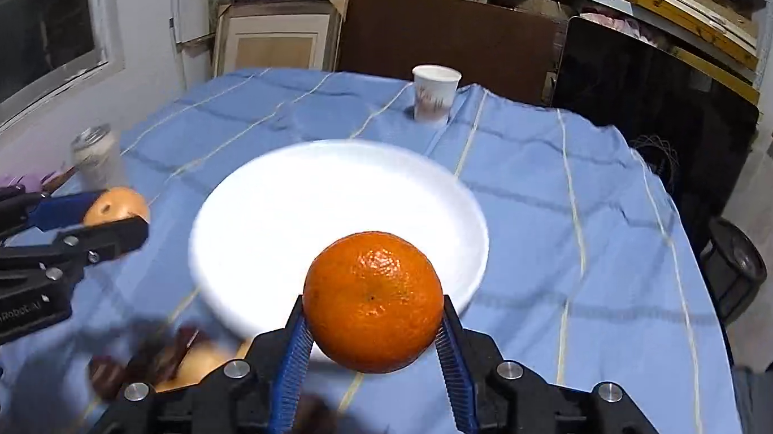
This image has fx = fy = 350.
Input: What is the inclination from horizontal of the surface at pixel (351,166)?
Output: 32 deg
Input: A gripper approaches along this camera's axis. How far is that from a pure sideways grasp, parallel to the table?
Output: 41 deg
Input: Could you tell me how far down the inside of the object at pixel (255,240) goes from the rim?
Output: 3cm
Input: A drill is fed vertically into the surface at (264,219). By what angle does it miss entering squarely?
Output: 7 deg
